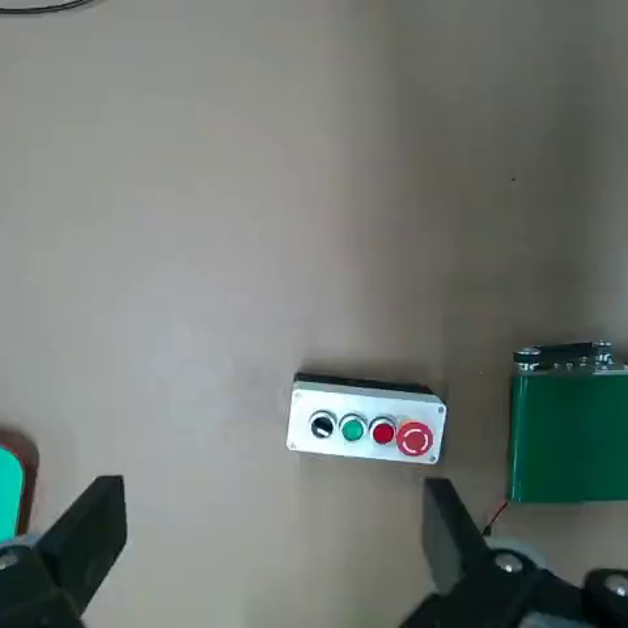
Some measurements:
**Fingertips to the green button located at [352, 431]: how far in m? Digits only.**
0.402

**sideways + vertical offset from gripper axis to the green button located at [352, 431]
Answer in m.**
right 0.054, down 0.117

